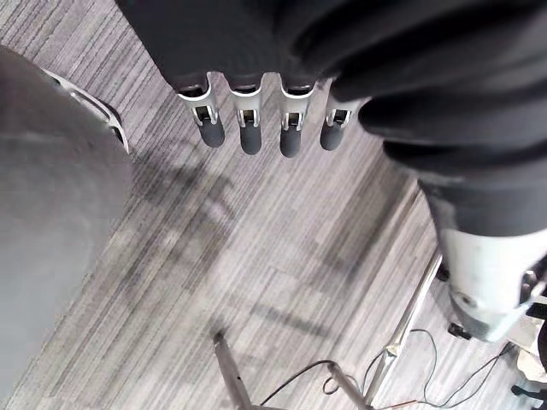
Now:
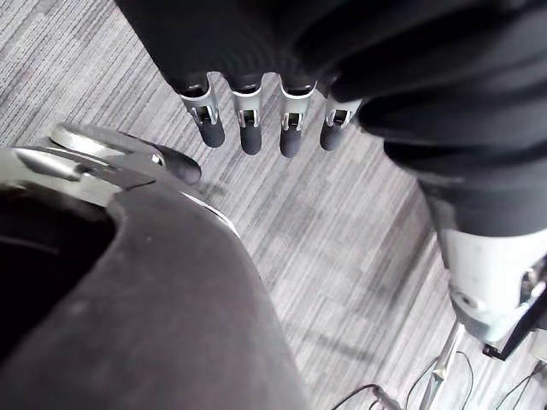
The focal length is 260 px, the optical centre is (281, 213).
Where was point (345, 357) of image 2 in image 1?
[298, 331]
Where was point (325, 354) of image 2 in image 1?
[275, 328]
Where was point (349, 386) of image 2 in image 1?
[301, 361]
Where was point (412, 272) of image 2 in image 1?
[373, 245]
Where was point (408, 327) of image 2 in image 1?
[368, 303]
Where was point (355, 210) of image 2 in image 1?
[311, 176]
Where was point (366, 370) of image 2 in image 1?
[320, 345]
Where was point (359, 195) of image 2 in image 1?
[315, 159]
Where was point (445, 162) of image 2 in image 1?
on the gripper
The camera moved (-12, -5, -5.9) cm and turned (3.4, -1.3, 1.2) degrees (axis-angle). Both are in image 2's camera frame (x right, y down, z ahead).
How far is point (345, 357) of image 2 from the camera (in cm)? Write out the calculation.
Match in image 1: (298, 331)
Lens distortion: small
Without the rotation = (298, 331) rotated by (-3.4, 1.3, -1.2) degrees = (307, 350)
Disparity in x = 307 - 345 = -38 px
Pixels from centre = 307 - 281 = 26 px
Depth = (focal length · move right - pixels from centre · move ahead) / disparity = (260 · (-12) - 26 · (-5.9)) / (-38) = (-3120 - (-153.4)) / (-38) = -2966.6 / (-38) = 78.1 cm
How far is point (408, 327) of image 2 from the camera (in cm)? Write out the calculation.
Match in image 1: (368, 303)
Lens distortion: small
Without the rotation = (368, 303) rotated by (-3.4, 1.3, -1.2) degrees = (379, 319)
Disparity in x = 379 - 408 = -29 px
Pixels from centre = 379 - 281 = 98 px
Depth = (focal length · move right - pixels from centre · move ahead) / disparity = (260 · (-12) - 98 · (-5.9)) / (-29) = (-3120 - (-578.2)) / (-29) = -2541.8 / (-29) = 87.6 cm
